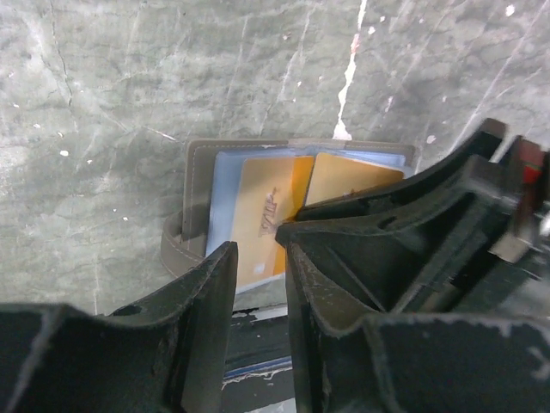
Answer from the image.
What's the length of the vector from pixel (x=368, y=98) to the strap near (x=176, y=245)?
About 0.146 meters

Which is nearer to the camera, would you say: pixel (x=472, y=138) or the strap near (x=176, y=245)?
Pixel (x=472, y=138)

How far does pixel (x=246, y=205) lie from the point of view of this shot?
About 0.188 meters

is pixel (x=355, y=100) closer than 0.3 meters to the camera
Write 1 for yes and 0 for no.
1

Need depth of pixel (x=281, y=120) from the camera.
About 0.194 meters

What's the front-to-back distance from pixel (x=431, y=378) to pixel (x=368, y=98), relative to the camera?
About 0.180 meters

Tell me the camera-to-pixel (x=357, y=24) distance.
About 0.185 meters

